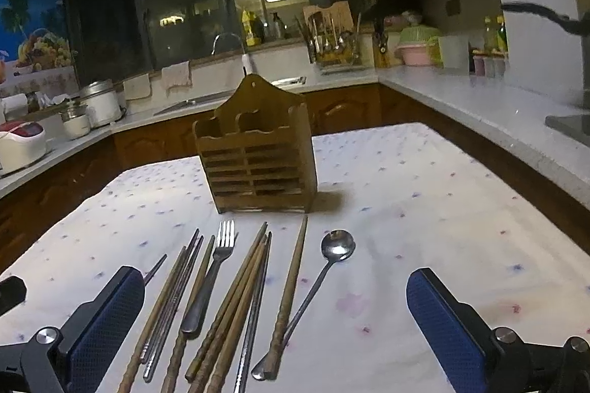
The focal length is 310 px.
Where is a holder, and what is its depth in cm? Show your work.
Pixel: (256, 160)
Edges: (246, 76), (261, 210)
Size in pixels = sqrt((261 - 246)^2 + (210 - 76)^2) = 135 px
True size ≈ 18.9 cm
Depth = focal length * true size / size in pixels = 310 * 18.9 / 135 = 43.4 cm
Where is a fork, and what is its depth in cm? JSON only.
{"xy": [212, 277], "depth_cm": 31.1}
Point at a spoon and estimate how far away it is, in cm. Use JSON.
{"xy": [312, 299], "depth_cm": 25.5}
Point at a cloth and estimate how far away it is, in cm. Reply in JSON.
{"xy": [446, 216], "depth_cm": 31.5}
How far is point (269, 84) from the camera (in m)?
0.417
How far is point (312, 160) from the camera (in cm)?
42.7
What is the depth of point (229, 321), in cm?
24.7
